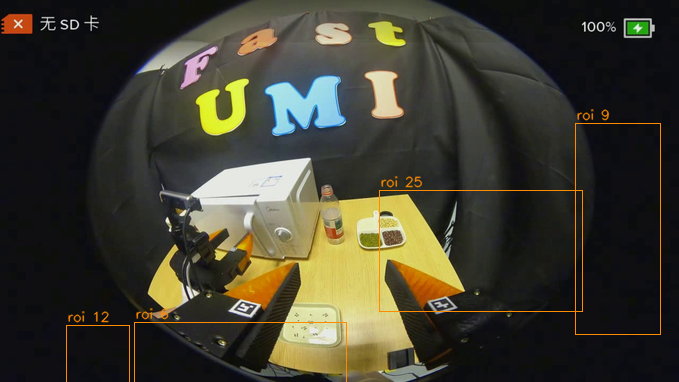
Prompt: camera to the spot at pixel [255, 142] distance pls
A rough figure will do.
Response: About 709 mm.

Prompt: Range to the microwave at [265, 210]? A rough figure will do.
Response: About 363 mm.

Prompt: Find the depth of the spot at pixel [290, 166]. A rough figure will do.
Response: About 553 mm.

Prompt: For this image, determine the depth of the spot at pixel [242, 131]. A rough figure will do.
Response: About 672 mm.

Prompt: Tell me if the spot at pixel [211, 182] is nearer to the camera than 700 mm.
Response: Yes.

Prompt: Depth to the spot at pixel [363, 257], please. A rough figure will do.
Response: About 462 mm.

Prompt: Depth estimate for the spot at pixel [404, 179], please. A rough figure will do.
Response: About 832 mm.

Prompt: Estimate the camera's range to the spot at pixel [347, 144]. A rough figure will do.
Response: About 754 mm.

